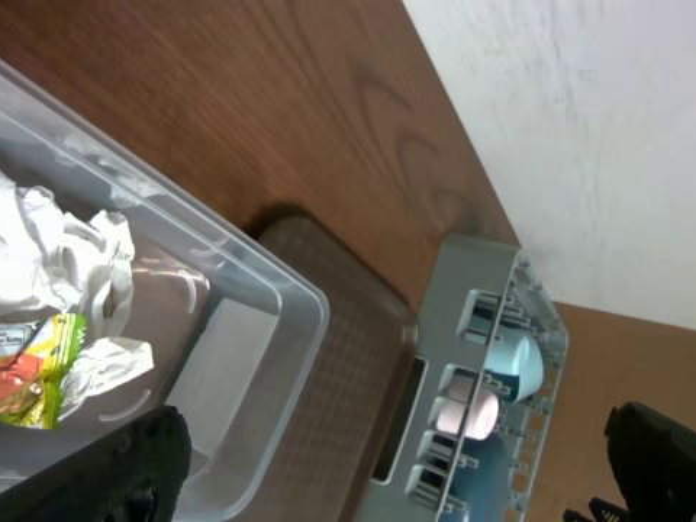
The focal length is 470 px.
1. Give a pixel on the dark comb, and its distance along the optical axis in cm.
Not found.
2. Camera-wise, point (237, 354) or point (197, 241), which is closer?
Point (197, 241).
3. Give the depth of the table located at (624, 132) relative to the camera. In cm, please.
~50.3 cm.
